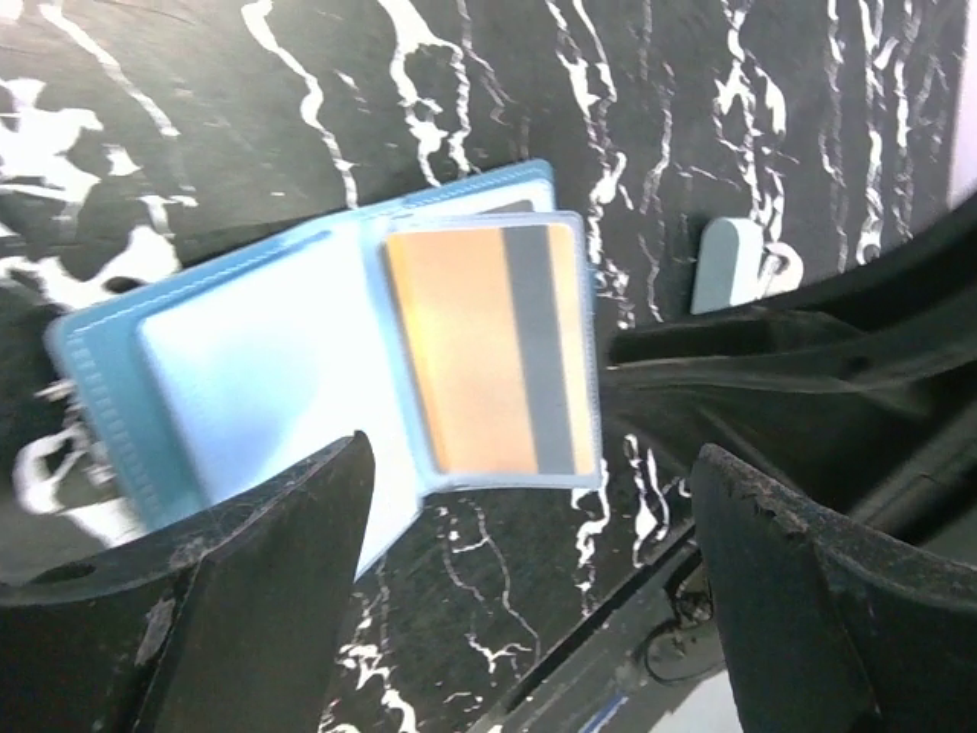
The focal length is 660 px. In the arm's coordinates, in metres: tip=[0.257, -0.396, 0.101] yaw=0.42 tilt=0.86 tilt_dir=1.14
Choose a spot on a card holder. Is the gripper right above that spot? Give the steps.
Card holder: at (254, 359)
Where the gripper would land: (382, 373)
Gap right in the image: about -0.039 m
Gap up in the image: about 0.015 m
Image right, in the arm's axes = (cos(yaw), sin(yaw)) = (cos(0.42), sin(0.42)) = (0.913, 0.408)
Image up, in the arm's axes = (-sin(yaw), cos(yaw)) = (-0.408, 0.913)
Move = gap right * image right + gap up * image up = -0.039 * (0.913, 0.408) + 0.015 * (-0.408, 0.913) = (-0.042, -0.002) m
Target = tip + move = (0.257, -0.396) + (-0.042, -0.002) = (0.215, -0.398) m
Distance to move = sqrt((-0.042)^2 + (-0.002)^2) = 0.042 m
Lined up (within 0.02 m)? 0.042 >= 0.02, so no
